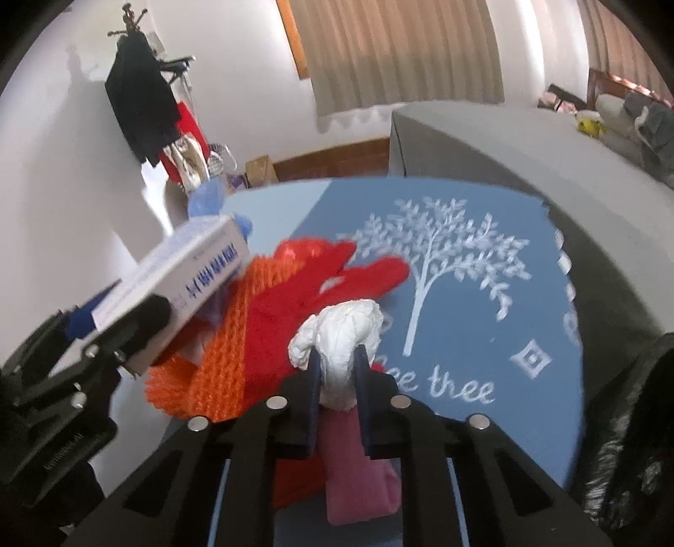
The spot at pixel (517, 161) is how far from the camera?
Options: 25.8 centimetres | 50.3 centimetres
50.3 centimetres
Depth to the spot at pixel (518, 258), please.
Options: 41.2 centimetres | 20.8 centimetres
20.8 centimetres
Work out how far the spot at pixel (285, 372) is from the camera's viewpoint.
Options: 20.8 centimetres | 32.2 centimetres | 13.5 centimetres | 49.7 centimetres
13.5 centimetres
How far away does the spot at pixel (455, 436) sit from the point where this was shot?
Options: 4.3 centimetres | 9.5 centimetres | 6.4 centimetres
6.4 centimetres
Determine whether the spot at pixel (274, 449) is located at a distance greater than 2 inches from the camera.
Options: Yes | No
Yes
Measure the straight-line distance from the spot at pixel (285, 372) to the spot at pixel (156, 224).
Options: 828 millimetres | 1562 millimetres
1562 millimetres
